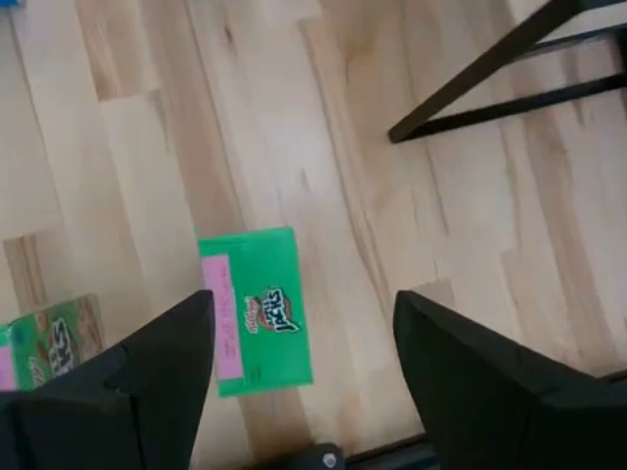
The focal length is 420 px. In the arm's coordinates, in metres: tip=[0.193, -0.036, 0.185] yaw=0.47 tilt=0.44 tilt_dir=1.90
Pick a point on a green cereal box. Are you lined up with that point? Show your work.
Green cereal box: pixel (3, 358)
Spot straight below the gripper: (279, 292)
Error right in the picture: about -0.118 m
Error up in the picture: about -0.029 m
Picture right, in the arm's axes = (cos(yaw), sin(yaw)) = (cos(0.47), sin(0.47)) = (0.892, 0.453)
Picture up, in the arm's axes = (-sin(yaw), cos(yaw)) = (-0.453, 0.892)
Move = error right * picture right + error up * picture up = -0.118 * (0.892, 0.453) + (-0.029) * (-0.453, 0.892) = (-0.092, -0.079) m
New position = tip + move = (0.193, -0.036) + (-0.092, -0.079) = (0.101, -0.115) m
Distance to move = sqrt((-0.092)^2 + (-0.079)^2) = 0.121 m
Lined up (within 0.02 m)? 0.121 >= 0.02, so no
